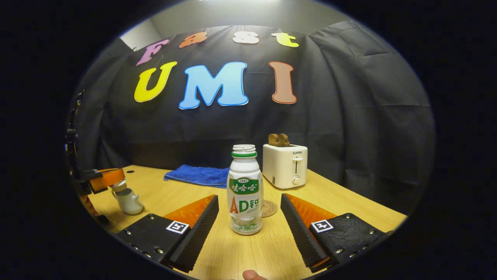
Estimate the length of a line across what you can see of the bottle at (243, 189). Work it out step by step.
Real span ~ 5.5 cm
Endpoints: (226, 189), (263, 189)
Apparent span = 263 - 226 = 37 px
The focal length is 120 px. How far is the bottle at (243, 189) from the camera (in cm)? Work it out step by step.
Depth = focal length * real span / apparent span = 120 * 5.5 / 37 = 17.8 cm
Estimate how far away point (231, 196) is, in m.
0.173
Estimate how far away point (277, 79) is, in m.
0.593
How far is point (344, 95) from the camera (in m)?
0.503
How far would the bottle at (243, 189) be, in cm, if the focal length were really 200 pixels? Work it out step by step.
Depth = focal length * real span / apparent span = 200 * 5.5 / 37 = 29.7 cm
